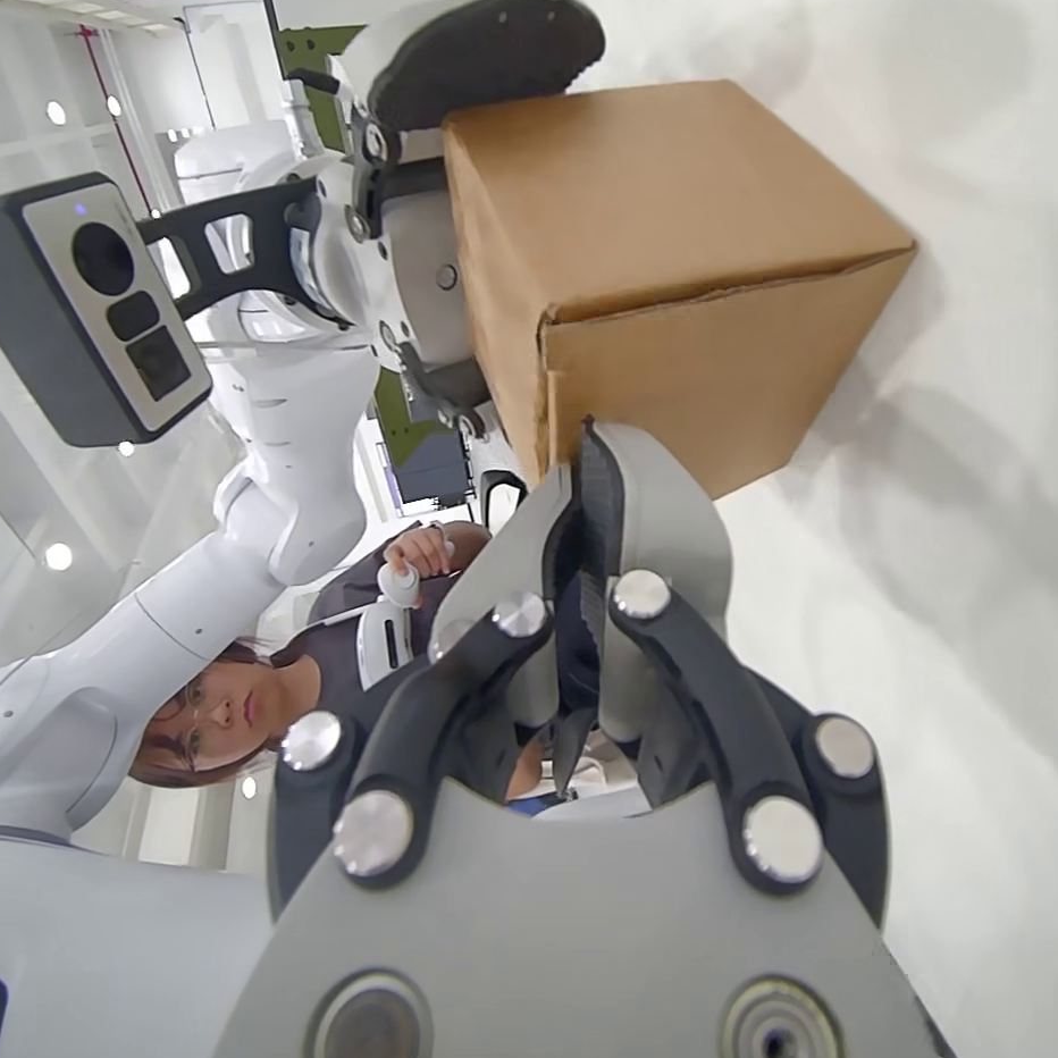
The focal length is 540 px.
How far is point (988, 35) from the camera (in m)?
0.083
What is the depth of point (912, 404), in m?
0.120
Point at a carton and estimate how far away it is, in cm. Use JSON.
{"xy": [674, 258], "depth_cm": 10.4}
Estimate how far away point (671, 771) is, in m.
0.080
